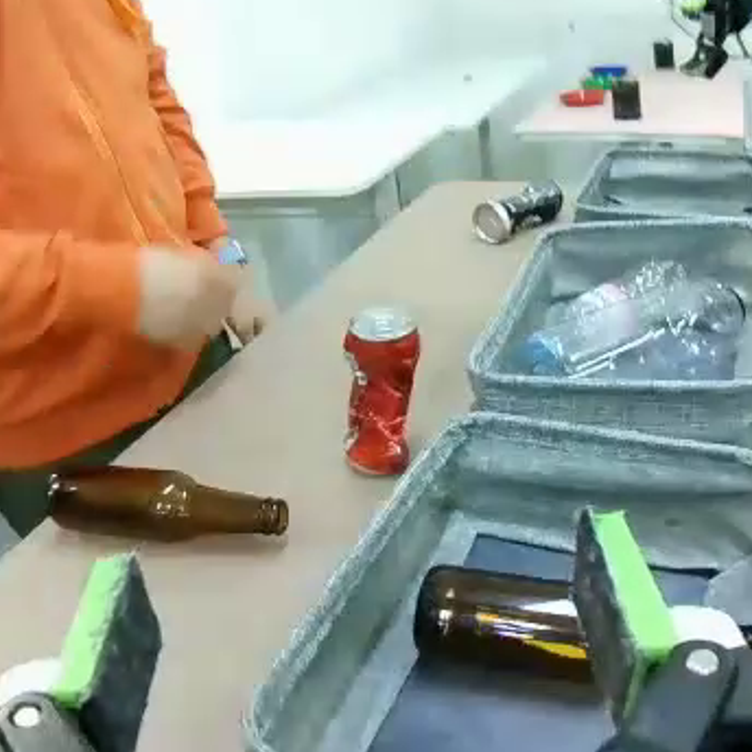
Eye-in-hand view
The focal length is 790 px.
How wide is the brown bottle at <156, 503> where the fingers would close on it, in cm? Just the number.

5.0

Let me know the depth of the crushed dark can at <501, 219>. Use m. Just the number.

0.977

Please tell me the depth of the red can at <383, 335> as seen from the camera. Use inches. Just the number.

22.0

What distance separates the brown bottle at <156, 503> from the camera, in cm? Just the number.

56.1

